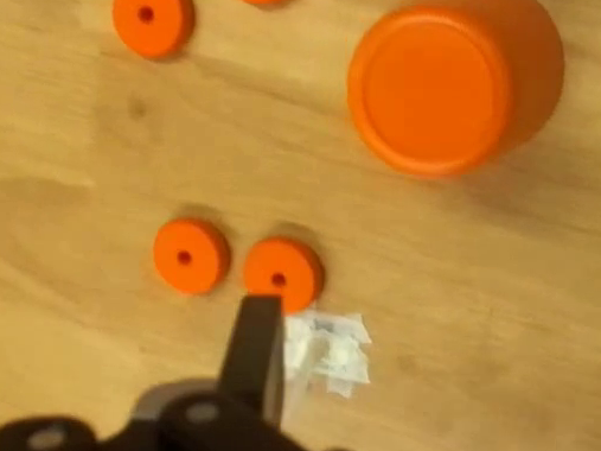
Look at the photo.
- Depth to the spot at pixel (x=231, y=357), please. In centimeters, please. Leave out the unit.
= 13.2
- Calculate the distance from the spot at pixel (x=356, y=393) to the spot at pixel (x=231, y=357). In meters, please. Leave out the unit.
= 0.294
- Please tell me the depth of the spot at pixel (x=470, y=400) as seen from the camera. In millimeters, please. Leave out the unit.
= 398
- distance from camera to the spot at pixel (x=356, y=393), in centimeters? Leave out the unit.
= 41.8
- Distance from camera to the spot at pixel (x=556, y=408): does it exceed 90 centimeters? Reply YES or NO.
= NO
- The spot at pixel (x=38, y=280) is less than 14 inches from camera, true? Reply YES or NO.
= NO
